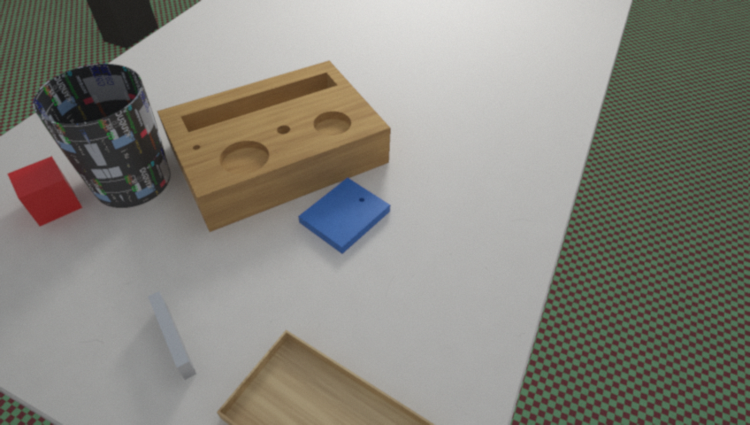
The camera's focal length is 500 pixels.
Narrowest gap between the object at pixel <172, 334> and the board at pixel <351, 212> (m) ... 0.152 metres
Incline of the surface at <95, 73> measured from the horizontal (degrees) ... 89 deg
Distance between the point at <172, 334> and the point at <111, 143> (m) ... 0.193 metres
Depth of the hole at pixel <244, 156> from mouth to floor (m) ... 0.010 metres
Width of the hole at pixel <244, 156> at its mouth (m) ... 0.051 metres
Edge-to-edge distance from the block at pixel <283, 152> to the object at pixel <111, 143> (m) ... 0.007 metres
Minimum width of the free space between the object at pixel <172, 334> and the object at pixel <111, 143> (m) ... 0.137 metres
